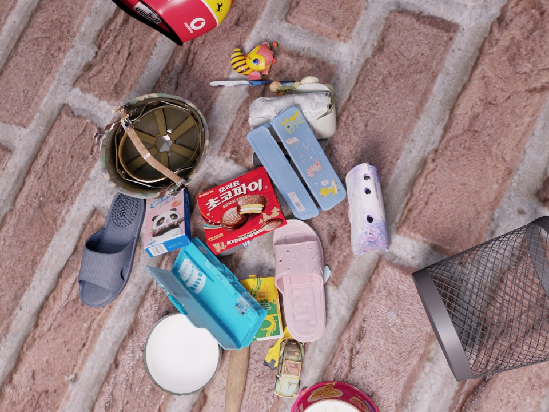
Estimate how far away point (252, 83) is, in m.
1.11
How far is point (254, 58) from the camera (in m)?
1.09
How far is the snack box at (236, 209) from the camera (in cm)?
103.5
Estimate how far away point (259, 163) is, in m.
1.05
